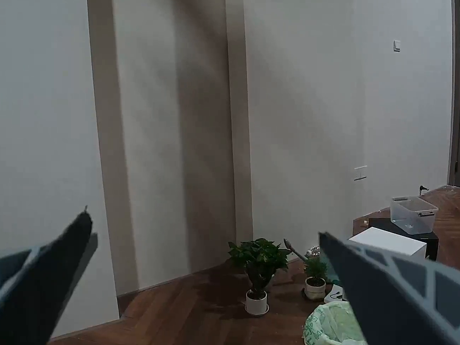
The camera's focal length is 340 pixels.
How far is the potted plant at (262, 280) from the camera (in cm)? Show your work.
True size ≈ 35.5 cm
Edge pixels: (257, 239), (266, 311)
Size in pixels = √((266 − 257)² + (311 − 239)²) = 73 px
Depth = focal length × true size / size in pixels = 340 × 35.5 / 73 = 165.3 cm
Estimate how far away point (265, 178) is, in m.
1.92
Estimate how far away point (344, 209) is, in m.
2.27
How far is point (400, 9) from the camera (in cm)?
270.5
